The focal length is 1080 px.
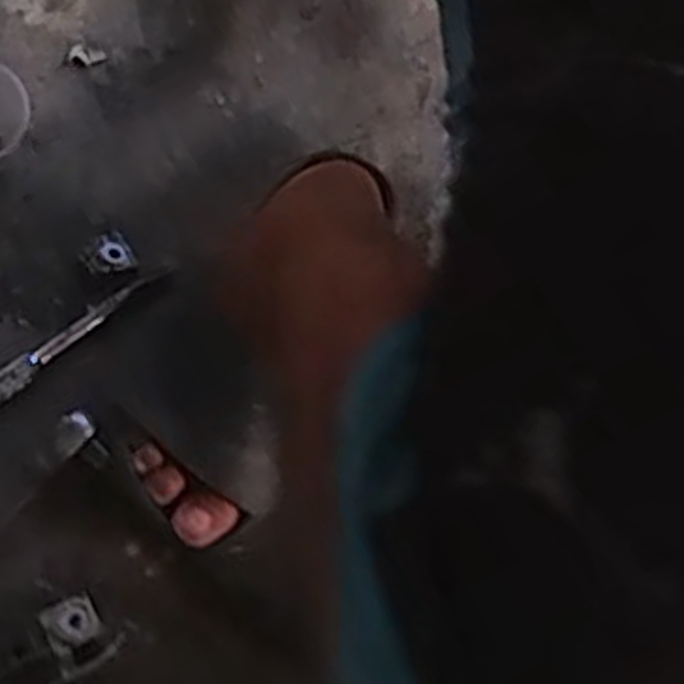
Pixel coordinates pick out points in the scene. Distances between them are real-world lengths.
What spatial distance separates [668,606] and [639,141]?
132 mm

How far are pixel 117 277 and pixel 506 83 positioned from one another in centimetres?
39.1

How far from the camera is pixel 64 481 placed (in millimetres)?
659

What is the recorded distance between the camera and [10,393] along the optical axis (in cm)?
67.3

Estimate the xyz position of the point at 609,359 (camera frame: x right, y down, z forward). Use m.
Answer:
(0.064, 0.003, 0.277)

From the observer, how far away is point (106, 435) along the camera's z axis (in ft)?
2.146

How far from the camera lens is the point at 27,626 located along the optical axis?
25.36 inches

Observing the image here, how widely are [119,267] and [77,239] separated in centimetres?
3.8

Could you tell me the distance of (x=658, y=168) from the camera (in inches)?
11.98

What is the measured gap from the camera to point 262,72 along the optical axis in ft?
2.546

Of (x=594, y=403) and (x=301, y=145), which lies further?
(x=301, y=145)

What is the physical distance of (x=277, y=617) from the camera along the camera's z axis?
66.6 cm

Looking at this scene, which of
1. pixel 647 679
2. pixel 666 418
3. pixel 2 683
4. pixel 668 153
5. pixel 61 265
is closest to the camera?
pixel 647 679

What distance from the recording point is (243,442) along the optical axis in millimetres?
634

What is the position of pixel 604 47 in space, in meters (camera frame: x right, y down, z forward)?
(0.082, -0.094, 0.349)

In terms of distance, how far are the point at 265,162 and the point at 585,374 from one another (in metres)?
0.509

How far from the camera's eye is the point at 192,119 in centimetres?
75.8

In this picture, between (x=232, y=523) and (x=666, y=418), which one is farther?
(x=232, y=523)

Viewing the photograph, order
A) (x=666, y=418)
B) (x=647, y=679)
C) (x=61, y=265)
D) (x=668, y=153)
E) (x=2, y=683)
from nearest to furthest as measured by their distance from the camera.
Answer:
1. (x=647, y=679)
2. (x=666, y=418)
3. (x=668, y=153)
4. (x=2, y=683)
5. (x=61, y=265)

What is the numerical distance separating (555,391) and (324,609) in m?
0.421

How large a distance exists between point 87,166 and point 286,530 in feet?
0.929

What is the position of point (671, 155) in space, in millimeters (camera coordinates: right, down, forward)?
(88, -52, 306)

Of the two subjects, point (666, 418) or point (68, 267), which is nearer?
point (666, 418)
